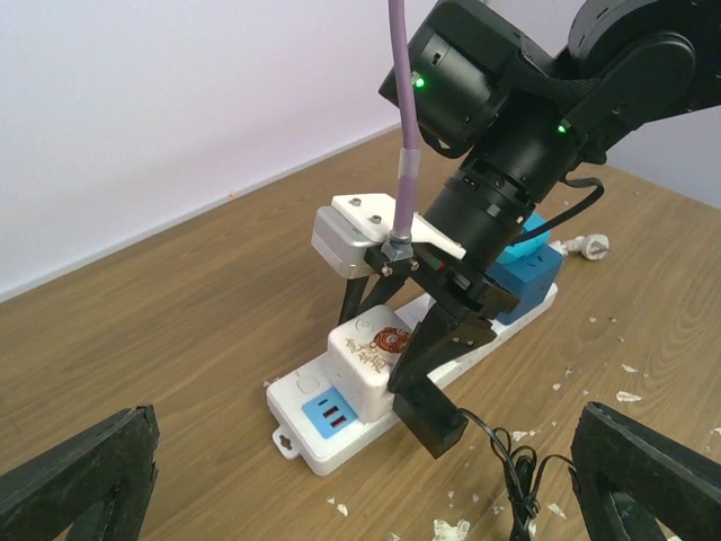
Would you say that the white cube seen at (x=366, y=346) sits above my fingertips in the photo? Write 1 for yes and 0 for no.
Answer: 1
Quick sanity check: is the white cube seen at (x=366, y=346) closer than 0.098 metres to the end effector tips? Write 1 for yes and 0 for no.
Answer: 0
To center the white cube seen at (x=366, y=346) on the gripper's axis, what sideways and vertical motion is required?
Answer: 0.005 metres right, 0.108 metres down
